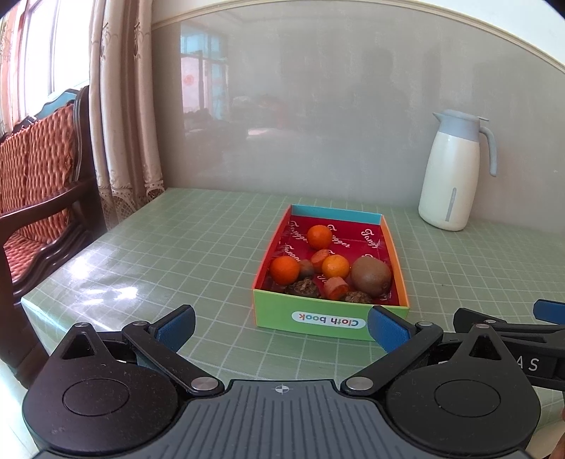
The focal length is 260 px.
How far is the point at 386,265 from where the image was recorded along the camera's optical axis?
32.7 centimetres

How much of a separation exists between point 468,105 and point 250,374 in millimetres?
717

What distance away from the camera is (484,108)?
1.471 ft

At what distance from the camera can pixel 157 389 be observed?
0.178 ft

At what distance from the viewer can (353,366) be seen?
0.242m

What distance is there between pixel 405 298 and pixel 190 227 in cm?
41.3

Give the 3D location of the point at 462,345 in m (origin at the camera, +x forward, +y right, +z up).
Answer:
(0.070, 0.062, -0.035)

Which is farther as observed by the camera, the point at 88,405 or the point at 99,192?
the point at 99,192

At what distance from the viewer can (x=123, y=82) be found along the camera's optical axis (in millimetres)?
533

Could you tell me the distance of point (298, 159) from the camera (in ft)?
2.132

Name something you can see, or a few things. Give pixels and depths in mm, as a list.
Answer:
- mandarin (284, 269): 325 mm
- kiwi (371, 275): 318 mm
- cardboard box (330, 320): 263 mm

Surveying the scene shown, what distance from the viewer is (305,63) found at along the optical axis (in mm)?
528

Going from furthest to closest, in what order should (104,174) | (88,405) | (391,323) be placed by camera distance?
(104,174)
(391,323)
(88,405)

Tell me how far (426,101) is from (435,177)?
20.0 cm

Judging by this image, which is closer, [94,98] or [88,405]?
[88,405]

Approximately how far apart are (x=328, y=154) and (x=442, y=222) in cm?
32.1

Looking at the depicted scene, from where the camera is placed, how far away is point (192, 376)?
6.3 cm

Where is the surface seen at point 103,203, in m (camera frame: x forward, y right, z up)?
(0.657, -0.537, 0.121)
